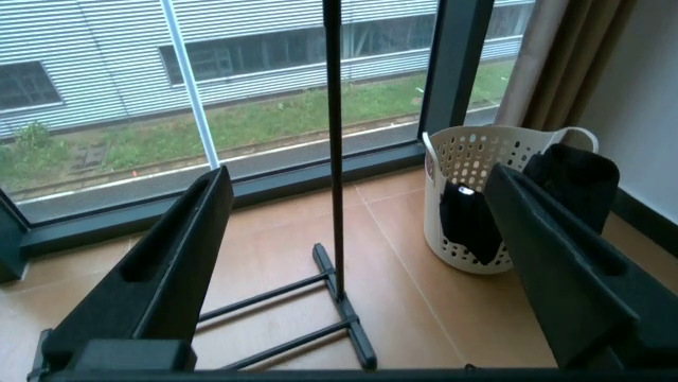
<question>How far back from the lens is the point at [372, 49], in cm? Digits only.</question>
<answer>107.4</answer>
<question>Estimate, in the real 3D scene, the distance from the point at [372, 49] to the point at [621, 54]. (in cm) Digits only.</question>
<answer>77.4</answer>
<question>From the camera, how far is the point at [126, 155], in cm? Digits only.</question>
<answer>102.6</answer>
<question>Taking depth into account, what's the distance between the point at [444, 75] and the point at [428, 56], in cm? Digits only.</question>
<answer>10.6</answer>
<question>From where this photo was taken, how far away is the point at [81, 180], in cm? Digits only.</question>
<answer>103.0</answer>
